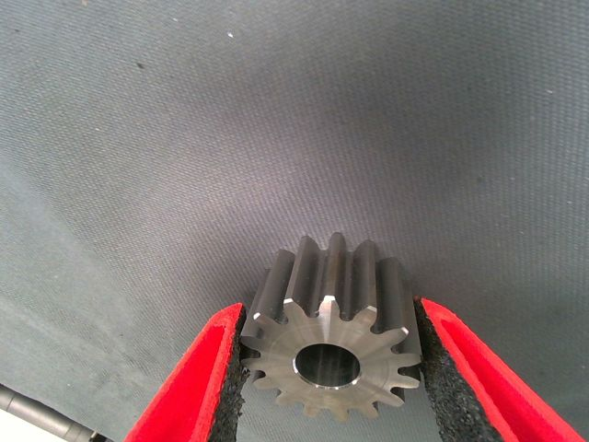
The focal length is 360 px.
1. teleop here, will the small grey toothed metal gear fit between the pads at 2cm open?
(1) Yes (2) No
2
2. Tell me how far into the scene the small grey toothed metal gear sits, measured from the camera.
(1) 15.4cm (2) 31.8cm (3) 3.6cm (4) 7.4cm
4
